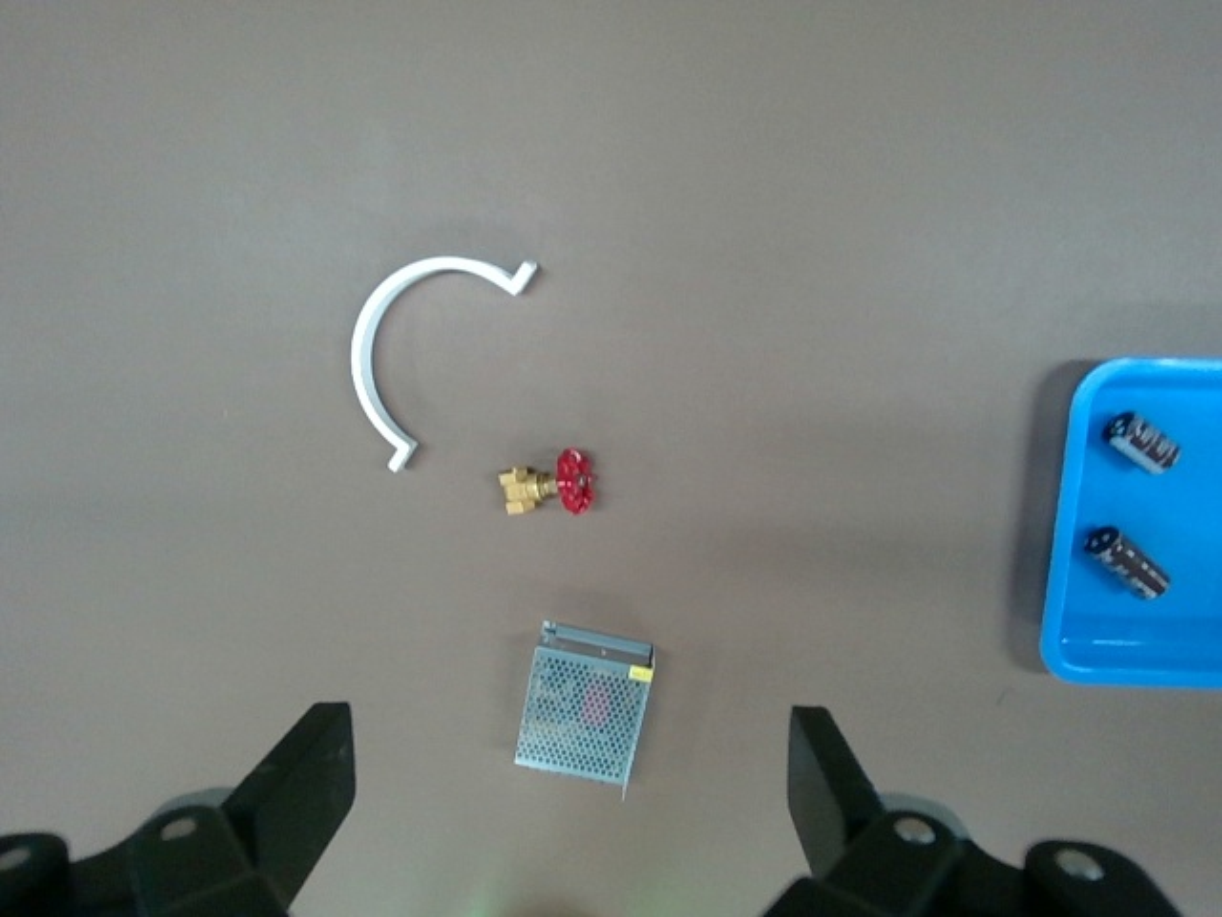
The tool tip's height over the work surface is 0.454 m.
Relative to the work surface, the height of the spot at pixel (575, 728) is 0.032 m.
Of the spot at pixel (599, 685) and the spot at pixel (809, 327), the spot at pixel (599, 685) is higher.
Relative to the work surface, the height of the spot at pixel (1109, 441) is 0.024 m.
